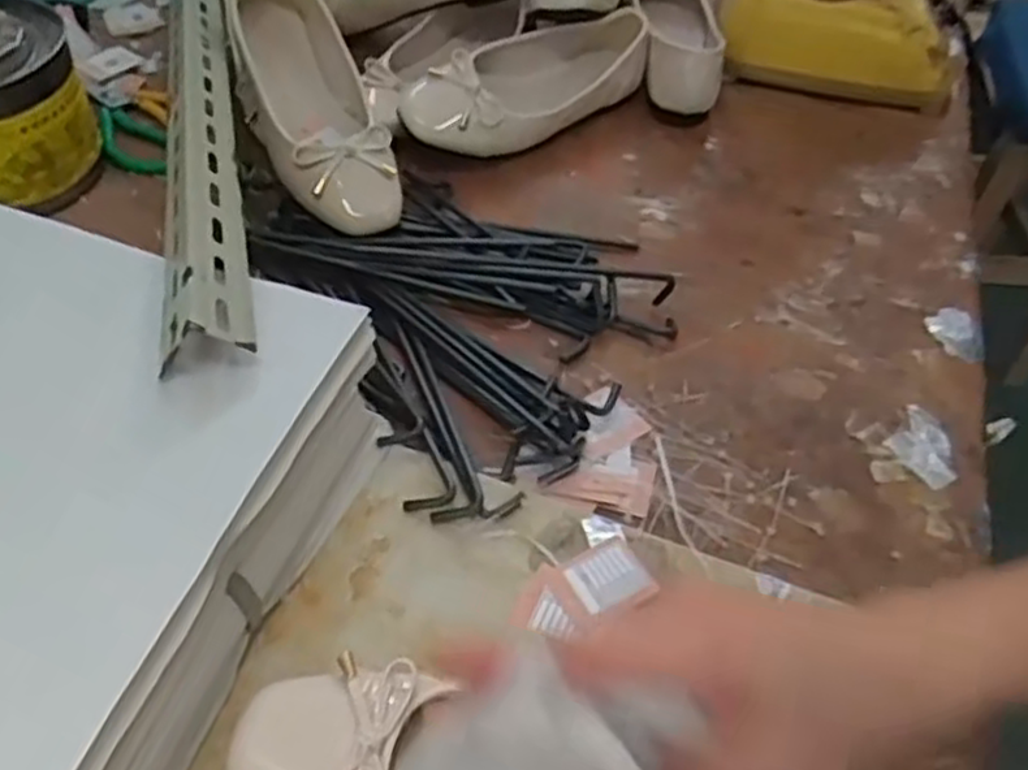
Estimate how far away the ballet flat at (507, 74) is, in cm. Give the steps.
Opposite edges: (401, 122), (646, 53)
Real span ~ 21.3 cm
Span in the image = sqrt((646 - 401)**2 + (122 - 53)**2) = 255 px
Focal length ~ 900 px
Depth = focal length * real span / span in the image = 900 * 21.3 / 255 = 75.2 cm
